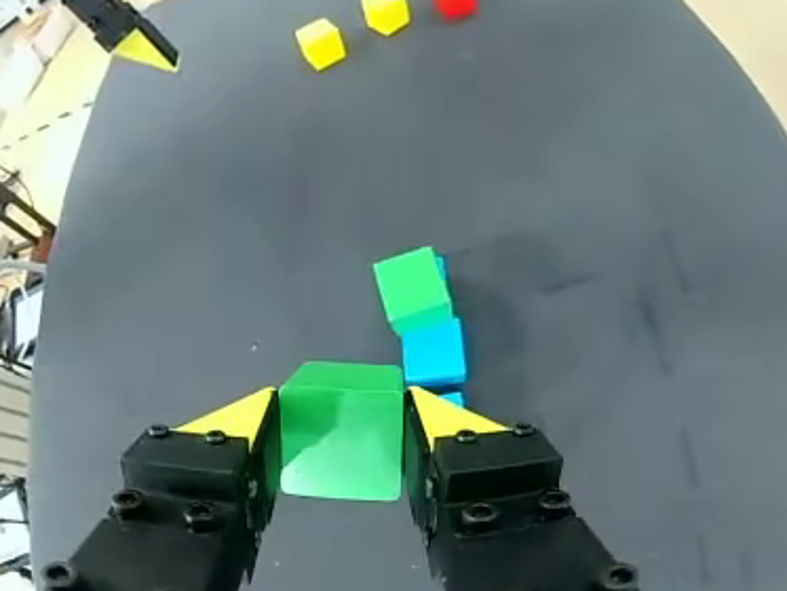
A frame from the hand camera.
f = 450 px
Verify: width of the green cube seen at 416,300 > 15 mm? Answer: Yes
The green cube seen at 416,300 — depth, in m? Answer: 0.198
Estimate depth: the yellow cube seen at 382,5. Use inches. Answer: 14.2
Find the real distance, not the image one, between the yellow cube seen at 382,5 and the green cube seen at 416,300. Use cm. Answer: 28.3
